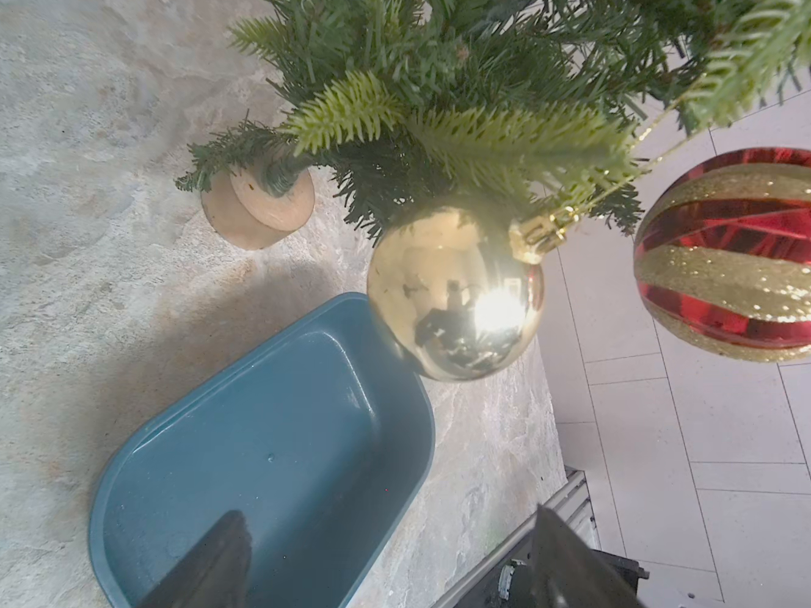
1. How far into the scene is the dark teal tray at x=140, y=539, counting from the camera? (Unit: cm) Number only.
24.6
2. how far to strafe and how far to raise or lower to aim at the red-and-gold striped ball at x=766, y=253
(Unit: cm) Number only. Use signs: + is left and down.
[-12.4, -3.7]
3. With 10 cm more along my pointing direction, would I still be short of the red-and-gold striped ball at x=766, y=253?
no
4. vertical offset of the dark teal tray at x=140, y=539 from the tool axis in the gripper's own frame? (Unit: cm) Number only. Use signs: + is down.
14.9
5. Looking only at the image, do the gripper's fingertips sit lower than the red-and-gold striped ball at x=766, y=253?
yes
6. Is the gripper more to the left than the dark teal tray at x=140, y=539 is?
no
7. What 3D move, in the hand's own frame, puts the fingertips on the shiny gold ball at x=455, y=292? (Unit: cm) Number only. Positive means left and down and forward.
[-1.8, -3.4, 4.1]
